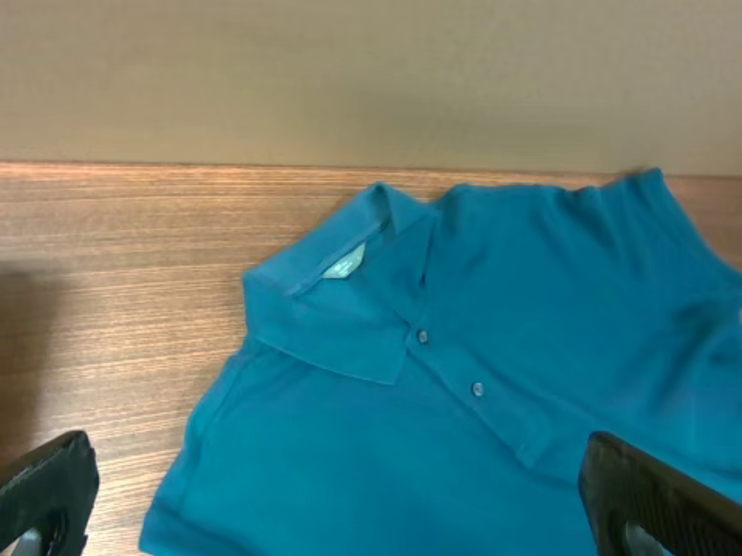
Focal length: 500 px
1. Tell me whether the shirt seen at (529, 325) is left or right of the collar seen at (347, 340) in the image.
Right
2. Moving forward 0.76 metres, would the gripper's fingertips go farther than the shirt seen at (529, 325)? Write 1 for yes and 0 for no.
1
